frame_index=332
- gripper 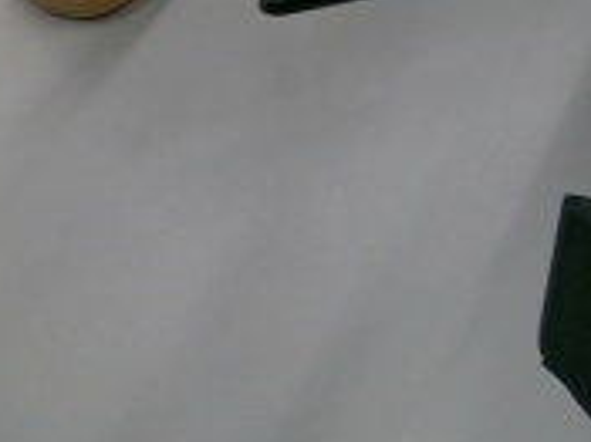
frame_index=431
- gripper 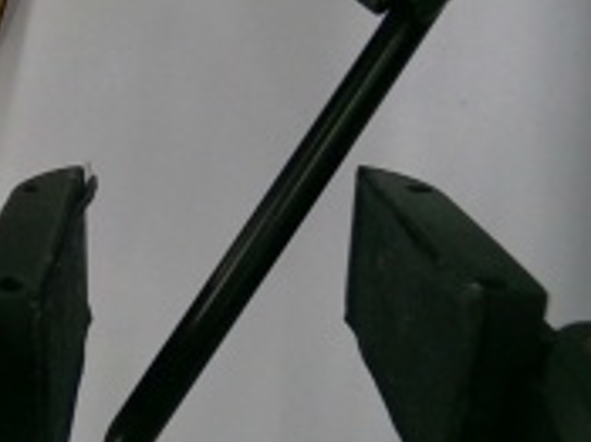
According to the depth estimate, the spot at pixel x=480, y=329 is 7.3 cm from the camera.
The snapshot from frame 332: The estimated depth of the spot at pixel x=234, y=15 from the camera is 29.4 cm.
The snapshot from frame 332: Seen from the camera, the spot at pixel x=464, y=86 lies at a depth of 26.9 cm.
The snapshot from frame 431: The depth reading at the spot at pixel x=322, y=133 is 9.9 cm.
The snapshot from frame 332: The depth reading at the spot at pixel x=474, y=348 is 21.8 cm.
